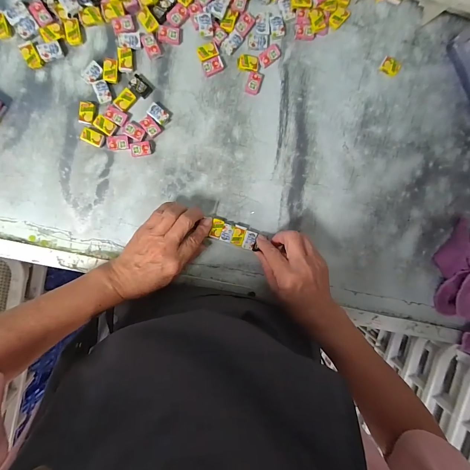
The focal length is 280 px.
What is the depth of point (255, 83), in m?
0.370
